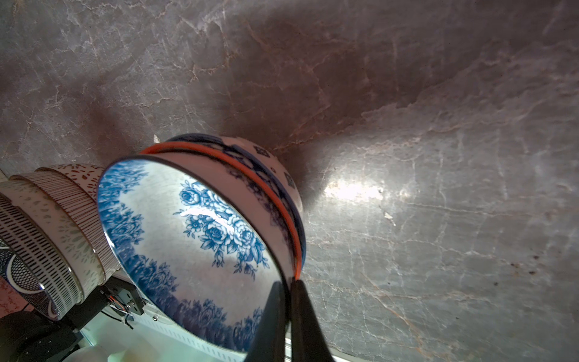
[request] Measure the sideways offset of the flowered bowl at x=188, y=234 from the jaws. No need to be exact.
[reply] Should be 3 in to the left.
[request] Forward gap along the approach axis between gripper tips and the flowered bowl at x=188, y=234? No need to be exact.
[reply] Approx. 2 in.
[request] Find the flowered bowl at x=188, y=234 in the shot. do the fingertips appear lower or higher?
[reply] The fingertips are lower in the shot.
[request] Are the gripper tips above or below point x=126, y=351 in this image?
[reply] In the image, the gripper tips are above point x=126, y=351.
